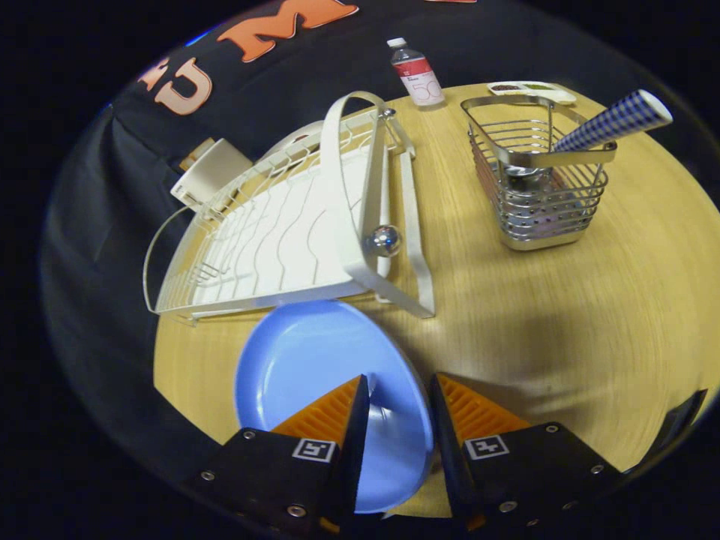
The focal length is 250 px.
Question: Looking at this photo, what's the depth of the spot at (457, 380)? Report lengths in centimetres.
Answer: 13.5 cm.

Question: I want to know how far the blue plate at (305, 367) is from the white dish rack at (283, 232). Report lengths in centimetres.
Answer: 19.3 cm.

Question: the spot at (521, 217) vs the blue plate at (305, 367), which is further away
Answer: The blue plate at (305, 367).

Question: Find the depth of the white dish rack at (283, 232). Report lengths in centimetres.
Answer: 29.9 cm.

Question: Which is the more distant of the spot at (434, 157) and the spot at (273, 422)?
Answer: The spot at (434, 157).

